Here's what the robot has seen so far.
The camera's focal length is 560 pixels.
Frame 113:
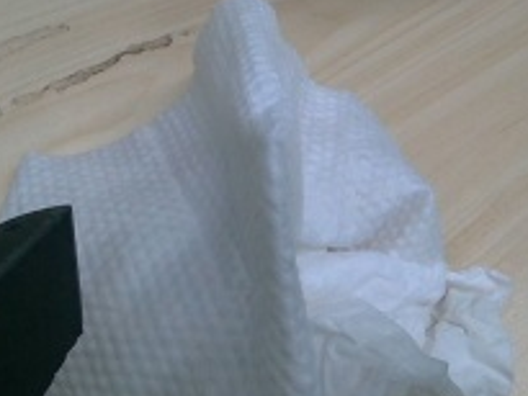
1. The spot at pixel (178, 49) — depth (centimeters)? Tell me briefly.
About 20.5 centimeters from the camera.
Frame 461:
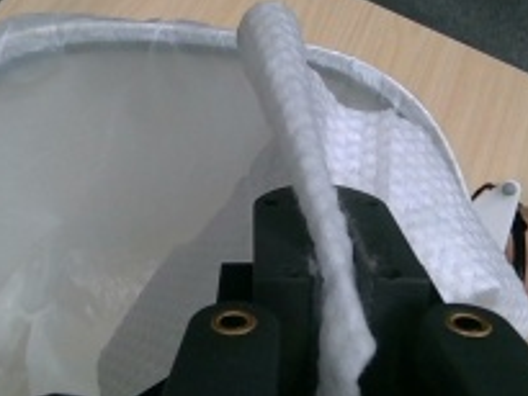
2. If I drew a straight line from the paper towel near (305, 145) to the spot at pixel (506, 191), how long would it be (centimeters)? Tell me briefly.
Roughly 20.5 centimeters.
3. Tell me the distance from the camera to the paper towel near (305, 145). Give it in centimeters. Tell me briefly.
Its depth is about 9.9 centimeters.
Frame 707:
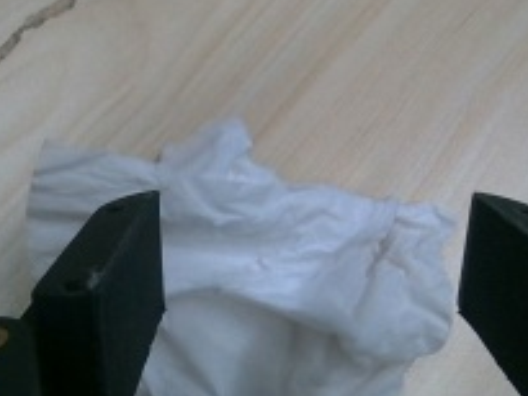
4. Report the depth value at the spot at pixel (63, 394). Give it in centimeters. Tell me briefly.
The camera is 7.0 centimeters from the spot at pixel (63, 394).
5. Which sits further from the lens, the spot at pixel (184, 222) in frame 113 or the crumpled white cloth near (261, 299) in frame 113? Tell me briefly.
I think the spot at pixel (184, 222) in frame 113.
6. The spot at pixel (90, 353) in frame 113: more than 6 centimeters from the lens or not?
yes
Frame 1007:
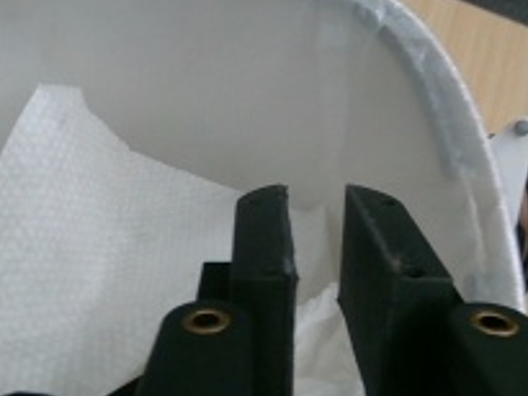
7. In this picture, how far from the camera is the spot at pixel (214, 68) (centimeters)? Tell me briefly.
Estimated at 20.9 centimeters.
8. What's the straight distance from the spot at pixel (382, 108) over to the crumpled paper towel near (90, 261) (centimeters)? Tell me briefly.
Straight line: 11.5 centimeters.
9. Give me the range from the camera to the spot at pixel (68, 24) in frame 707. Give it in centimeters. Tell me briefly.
It's 16.9 centimeters away.
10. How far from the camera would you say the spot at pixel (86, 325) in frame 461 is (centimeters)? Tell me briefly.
Estimated at 27.2 centimeters.
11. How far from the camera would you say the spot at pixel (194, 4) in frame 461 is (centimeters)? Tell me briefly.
Depth: 53.3 centimeters.
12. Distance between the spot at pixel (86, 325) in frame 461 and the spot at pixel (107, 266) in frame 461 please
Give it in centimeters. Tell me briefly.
~3.1 centimeters
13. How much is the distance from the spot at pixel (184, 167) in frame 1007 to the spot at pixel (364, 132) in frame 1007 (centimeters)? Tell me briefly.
Approximately 8.9 centimeters.
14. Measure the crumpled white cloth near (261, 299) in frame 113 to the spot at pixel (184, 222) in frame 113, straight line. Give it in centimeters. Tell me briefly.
Close to 3.7 centimeters.
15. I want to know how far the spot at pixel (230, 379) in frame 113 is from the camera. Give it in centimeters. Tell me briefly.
It's 11.6 centimeters away.
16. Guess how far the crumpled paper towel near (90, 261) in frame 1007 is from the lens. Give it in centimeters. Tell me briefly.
Approximately 19.9 centimeters.
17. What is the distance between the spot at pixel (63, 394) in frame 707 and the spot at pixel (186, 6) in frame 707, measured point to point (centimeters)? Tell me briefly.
Straight line: 13.7 centimeters.
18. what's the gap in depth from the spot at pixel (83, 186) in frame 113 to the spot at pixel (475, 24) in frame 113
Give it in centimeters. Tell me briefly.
About 7.0 centimeters further away.
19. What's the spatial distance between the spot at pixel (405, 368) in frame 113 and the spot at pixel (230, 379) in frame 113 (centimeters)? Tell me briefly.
About 3.6 centimeters apart.
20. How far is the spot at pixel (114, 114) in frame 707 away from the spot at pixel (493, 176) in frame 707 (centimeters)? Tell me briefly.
They're about 11.7 centimeters apart.
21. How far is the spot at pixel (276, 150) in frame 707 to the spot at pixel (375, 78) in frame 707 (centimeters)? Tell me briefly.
Just about 4.3 centimeters.
